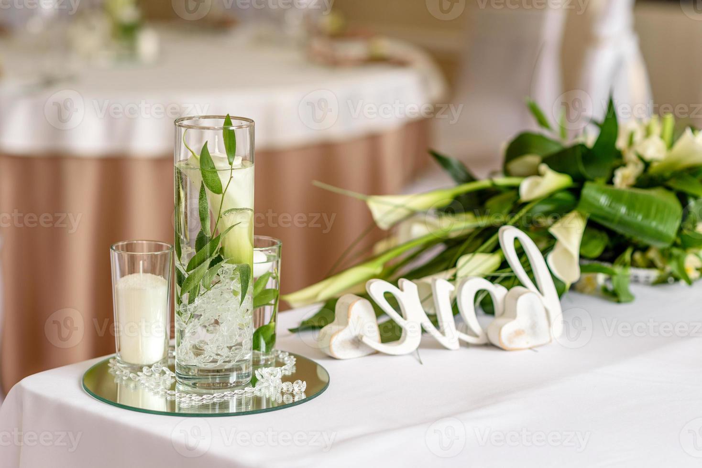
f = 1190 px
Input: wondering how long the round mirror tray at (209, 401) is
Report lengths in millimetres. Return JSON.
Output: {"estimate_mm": 228}
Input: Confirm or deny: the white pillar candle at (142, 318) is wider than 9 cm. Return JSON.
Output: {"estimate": false}
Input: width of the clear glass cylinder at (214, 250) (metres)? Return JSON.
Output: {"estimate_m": 0.07}
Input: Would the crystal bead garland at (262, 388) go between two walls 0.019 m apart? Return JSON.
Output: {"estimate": true}
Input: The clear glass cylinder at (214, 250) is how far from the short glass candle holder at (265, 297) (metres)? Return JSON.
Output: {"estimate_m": 0.10}
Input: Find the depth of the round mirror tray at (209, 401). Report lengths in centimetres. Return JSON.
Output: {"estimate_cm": 111}
